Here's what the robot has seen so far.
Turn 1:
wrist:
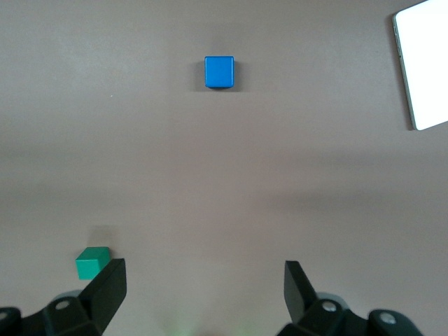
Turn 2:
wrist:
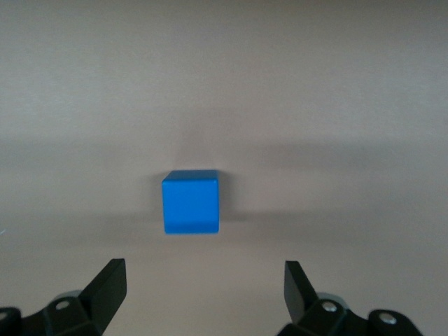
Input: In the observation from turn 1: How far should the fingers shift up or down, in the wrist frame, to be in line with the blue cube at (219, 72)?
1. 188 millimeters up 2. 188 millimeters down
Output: 1
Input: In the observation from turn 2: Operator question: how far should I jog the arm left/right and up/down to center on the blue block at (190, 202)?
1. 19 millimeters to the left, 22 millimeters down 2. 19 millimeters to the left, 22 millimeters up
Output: 2
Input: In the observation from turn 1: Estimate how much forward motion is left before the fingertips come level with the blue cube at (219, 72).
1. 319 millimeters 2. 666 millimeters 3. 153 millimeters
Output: 1
